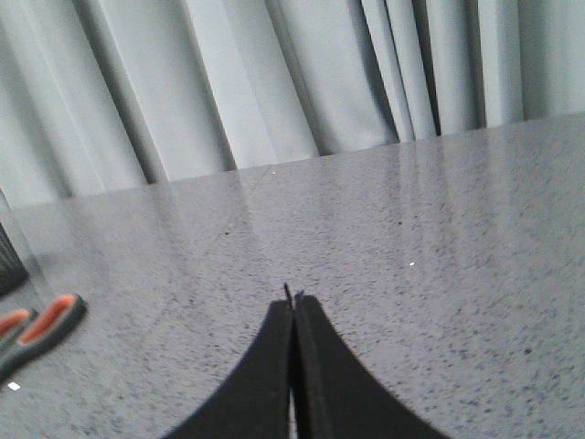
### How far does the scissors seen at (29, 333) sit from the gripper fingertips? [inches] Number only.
12.0

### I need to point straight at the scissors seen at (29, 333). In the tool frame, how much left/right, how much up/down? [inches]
7.8 to the left / 5.3 down

